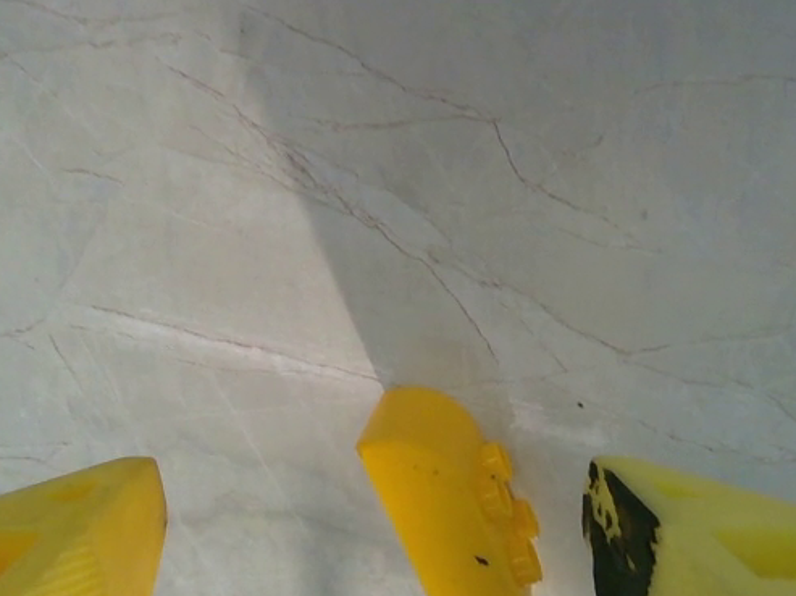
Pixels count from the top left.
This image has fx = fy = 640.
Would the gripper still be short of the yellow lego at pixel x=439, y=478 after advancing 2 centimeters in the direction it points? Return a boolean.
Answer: true
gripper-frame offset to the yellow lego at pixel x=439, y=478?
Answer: right: 1.5 centimeters, down: 3.1 centimeters, forward: 3.2 centimeters
